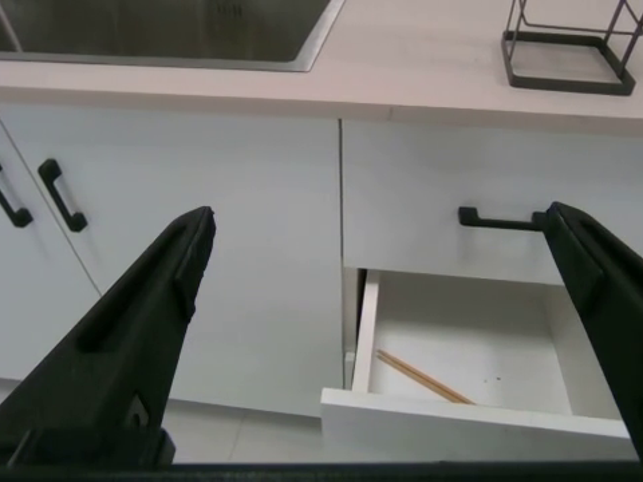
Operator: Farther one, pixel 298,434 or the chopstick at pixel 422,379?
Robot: pixel 298,434
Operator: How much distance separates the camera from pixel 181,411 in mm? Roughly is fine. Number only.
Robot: 913
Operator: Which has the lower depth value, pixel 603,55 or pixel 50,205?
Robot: pixel 603,55
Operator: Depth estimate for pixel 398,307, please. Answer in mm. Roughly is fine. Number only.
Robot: 709
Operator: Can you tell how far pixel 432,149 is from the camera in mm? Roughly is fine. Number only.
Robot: 428
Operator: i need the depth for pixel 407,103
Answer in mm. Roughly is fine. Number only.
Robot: 391
